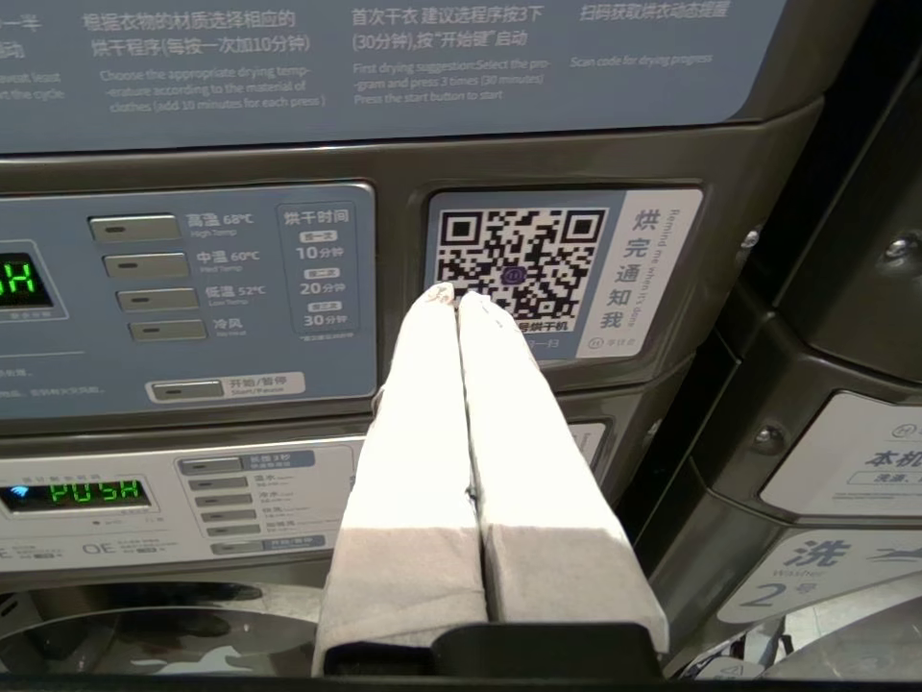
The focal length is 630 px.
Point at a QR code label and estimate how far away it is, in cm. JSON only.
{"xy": [517, 255], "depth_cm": 23.3}
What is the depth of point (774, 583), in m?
0.455
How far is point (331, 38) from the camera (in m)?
0.169
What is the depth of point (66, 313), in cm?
22.3
